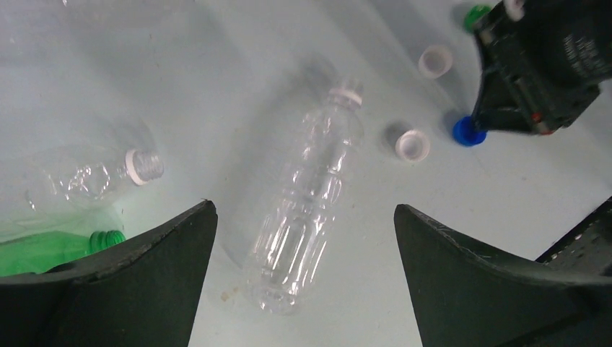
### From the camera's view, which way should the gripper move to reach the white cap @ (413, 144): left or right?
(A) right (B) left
(A)

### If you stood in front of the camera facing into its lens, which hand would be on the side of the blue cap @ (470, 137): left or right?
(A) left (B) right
(A)

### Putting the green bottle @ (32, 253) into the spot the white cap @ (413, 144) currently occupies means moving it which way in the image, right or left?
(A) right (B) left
(A)

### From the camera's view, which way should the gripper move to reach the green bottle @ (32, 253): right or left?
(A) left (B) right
(A)

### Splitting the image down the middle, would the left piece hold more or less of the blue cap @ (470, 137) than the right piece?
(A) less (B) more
(A)

